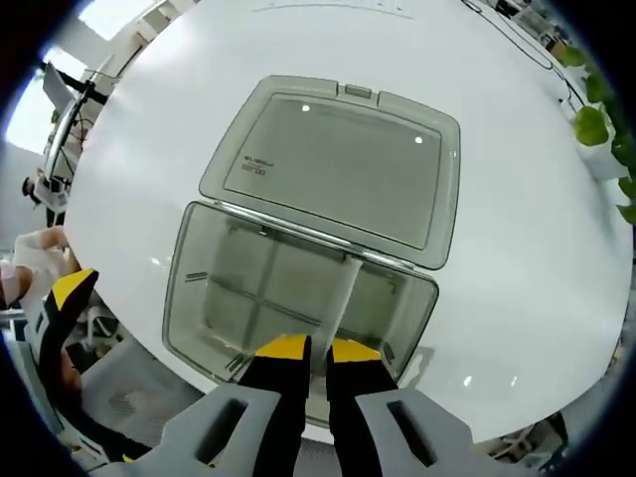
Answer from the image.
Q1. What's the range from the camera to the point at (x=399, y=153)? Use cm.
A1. ~12.2 cm.

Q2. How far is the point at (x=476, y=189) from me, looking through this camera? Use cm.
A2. ~13.9 cm.

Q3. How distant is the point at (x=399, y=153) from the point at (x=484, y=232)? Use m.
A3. ~0.101 m.

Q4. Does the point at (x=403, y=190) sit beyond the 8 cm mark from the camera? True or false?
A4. True.

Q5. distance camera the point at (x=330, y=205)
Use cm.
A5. ~12.2 cm.

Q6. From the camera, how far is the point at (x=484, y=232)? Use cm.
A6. ~13.7 cm.

